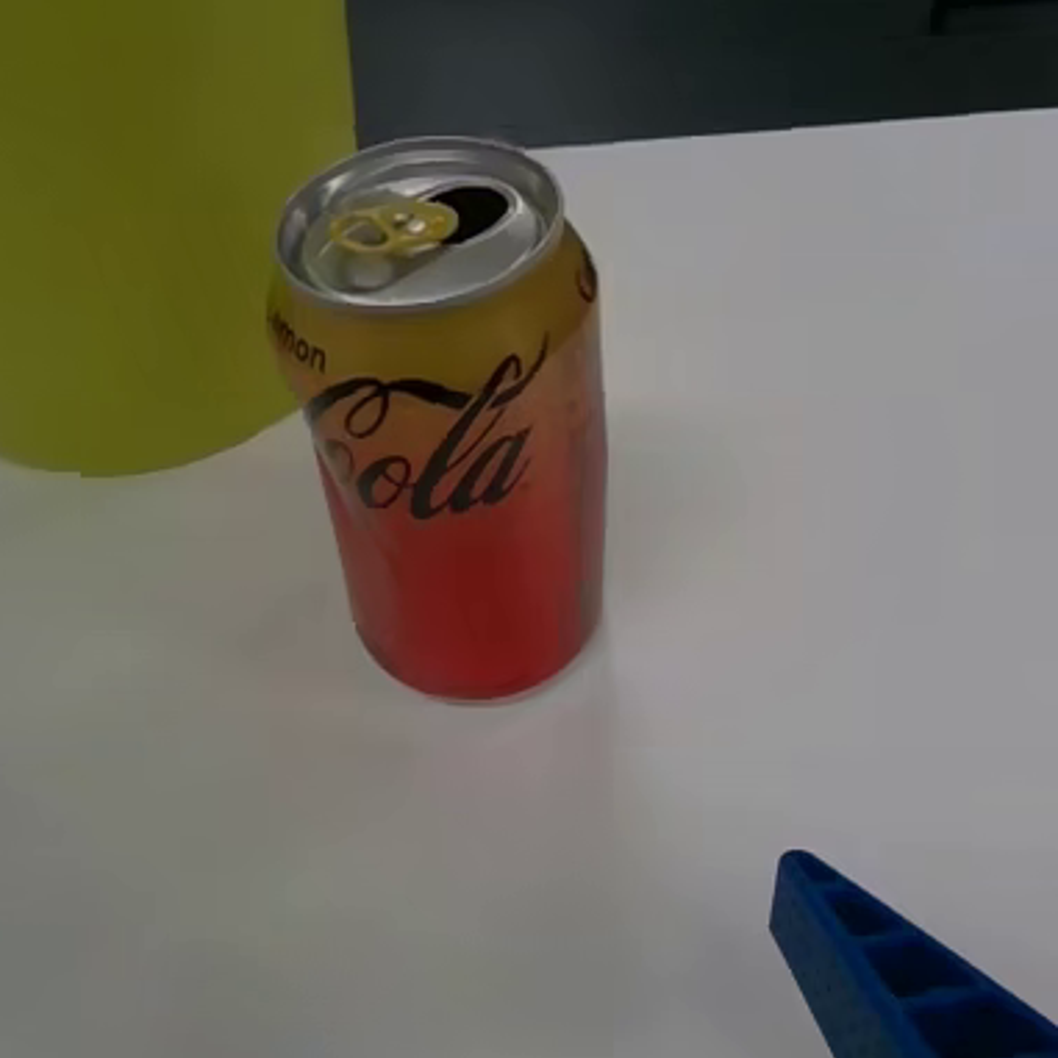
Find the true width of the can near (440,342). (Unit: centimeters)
roughly 5.6 centimeters
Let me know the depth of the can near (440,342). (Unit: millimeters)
Depth: 184 millimeters.
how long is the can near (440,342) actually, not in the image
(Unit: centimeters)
I'd guess 12.4 centimeters.
